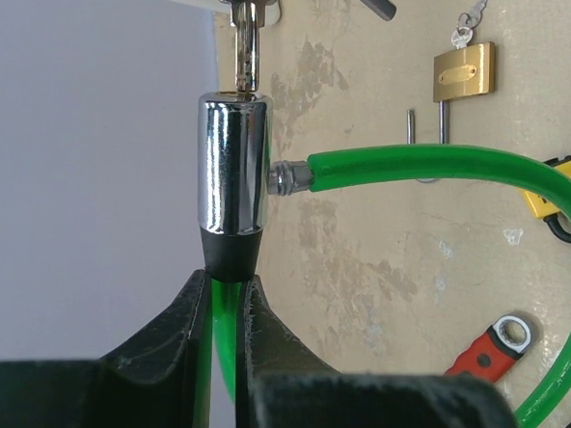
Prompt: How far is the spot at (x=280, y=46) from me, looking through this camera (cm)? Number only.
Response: 64.4

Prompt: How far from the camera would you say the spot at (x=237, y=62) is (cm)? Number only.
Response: 12.0

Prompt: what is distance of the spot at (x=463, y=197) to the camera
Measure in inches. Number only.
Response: 16.7

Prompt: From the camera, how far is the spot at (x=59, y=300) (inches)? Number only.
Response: 25.7

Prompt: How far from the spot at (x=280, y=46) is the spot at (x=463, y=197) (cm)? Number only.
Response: 37.6

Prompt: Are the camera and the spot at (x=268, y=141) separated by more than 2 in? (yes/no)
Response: yes

